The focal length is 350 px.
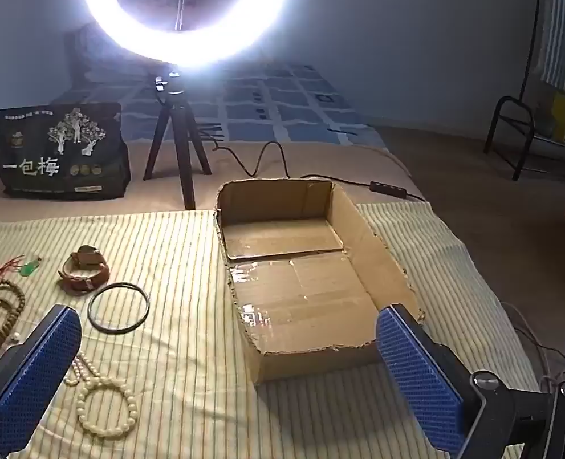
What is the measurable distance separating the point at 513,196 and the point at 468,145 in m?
0.555

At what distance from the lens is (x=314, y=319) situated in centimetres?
36.6

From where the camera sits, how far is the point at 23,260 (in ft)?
1.206

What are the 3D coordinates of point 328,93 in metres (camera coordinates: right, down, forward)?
(0.174, -0.481, 1.185)

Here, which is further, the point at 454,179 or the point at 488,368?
the point at 454,179

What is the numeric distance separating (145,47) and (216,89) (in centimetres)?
72.6

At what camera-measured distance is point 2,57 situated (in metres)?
0.621

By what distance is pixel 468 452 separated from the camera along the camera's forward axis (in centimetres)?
5.0

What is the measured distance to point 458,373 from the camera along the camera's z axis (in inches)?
2.93

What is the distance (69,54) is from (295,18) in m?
1.074

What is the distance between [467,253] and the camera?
1.624 feet

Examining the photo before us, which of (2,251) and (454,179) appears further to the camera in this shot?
(454,179)

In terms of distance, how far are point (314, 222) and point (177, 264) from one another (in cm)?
20.2

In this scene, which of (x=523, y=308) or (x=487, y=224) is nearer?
(x=523, y=308)

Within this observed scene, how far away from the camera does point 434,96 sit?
5.960 ft

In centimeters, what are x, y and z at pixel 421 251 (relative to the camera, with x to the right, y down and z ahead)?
(20.0, 3.3, 47.8)

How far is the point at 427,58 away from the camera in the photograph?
1.676m

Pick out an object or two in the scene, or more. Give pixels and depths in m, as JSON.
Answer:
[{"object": "open cardboard box", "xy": [293, 276], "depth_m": 0.413}]
